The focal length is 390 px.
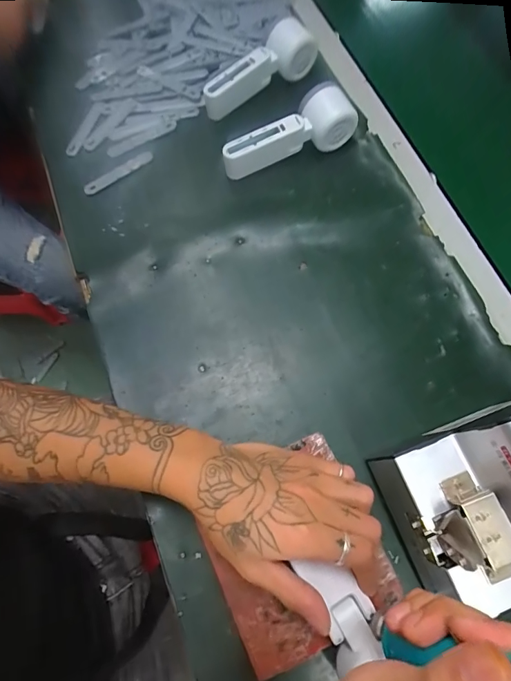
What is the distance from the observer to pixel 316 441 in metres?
0.344

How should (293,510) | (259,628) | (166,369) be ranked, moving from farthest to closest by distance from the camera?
1. (166,369)
2. (259,628)
3. (293,510)

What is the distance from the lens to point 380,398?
0.406 metres

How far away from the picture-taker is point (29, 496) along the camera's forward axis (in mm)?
481

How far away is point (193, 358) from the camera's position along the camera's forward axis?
0.413 metres

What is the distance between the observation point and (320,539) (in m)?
0.262

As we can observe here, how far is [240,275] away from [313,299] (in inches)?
3.41

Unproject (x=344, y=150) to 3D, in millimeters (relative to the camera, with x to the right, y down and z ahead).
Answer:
(115, -243, 503)

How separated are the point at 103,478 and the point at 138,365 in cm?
12.9

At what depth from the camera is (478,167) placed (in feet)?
2.448

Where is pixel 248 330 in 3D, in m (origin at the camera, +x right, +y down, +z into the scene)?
(-0.007, -0.011, 0.427)

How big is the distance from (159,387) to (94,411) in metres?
0.085

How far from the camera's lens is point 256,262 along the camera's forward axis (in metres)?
0.450

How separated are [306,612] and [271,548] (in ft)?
0.193

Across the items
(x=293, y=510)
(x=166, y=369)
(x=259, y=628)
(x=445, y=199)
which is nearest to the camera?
(x=293, y=510)

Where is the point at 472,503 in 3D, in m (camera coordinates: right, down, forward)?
(0.153, 0.115, 0.277)

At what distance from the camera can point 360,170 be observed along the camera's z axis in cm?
49.1

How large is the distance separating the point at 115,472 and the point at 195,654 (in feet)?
0.580

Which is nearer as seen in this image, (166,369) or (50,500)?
(166,369)

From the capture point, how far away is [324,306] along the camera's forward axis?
1.424 ft

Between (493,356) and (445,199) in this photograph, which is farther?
(445,199)

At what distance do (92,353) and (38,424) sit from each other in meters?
1.044

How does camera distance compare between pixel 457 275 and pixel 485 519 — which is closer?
pixel 485 519
